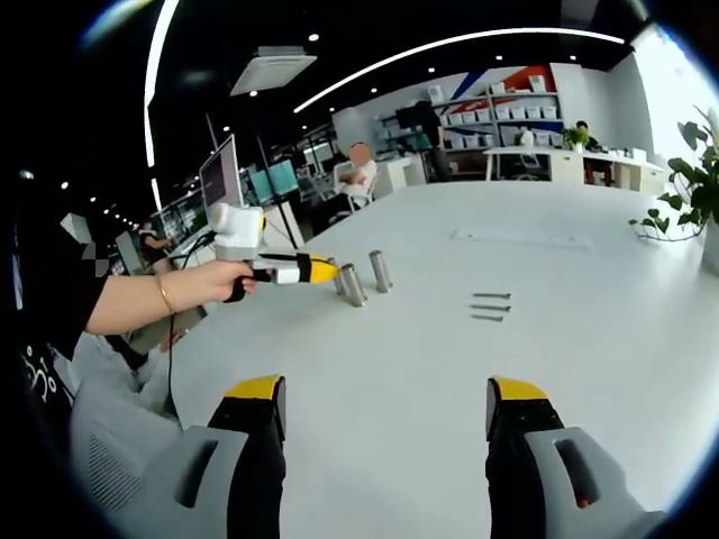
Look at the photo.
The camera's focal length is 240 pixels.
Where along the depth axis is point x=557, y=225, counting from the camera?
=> 40.7 cm
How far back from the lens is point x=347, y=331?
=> 31.1 cm
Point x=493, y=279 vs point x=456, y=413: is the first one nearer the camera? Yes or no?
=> no
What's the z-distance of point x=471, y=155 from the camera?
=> 439.7 cm
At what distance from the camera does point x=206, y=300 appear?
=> 26.2 cm
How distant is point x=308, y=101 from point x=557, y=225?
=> 556.7 cm
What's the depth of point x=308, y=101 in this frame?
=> 411.5 cm
